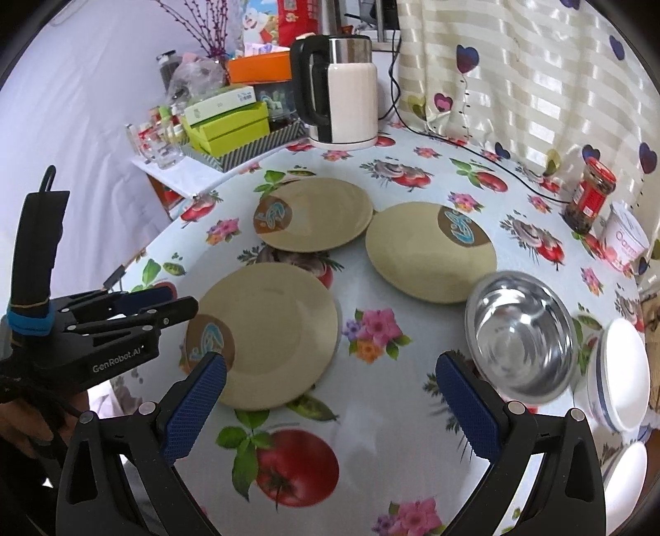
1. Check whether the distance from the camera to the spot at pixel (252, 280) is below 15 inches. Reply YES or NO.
YES
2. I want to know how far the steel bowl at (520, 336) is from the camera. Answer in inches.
7.8 inches
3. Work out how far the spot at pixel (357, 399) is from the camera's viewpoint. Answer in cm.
18.7 centimetres
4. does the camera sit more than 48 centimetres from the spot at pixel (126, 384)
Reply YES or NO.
NO
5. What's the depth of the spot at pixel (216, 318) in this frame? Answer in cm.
23.6 centimetres
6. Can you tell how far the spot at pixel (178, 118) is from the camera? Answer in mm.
582 millimetres
